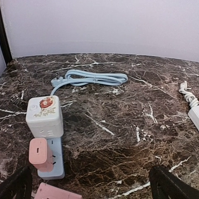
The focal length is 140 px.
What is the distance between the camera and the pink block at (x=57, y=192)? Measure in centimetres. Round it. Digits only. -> 15
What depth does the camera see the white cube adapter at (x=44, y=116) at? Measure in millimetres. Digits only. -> 208
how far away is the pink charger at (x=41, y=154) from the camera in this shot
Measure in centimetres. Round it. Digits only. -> 18
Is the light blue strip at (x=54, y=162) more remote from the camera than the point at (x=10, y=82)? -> Nope
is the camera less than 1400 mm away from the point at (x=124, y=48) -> Yep
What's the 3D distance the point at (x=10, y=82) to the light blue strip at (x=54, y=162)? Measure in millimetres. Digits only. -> 331
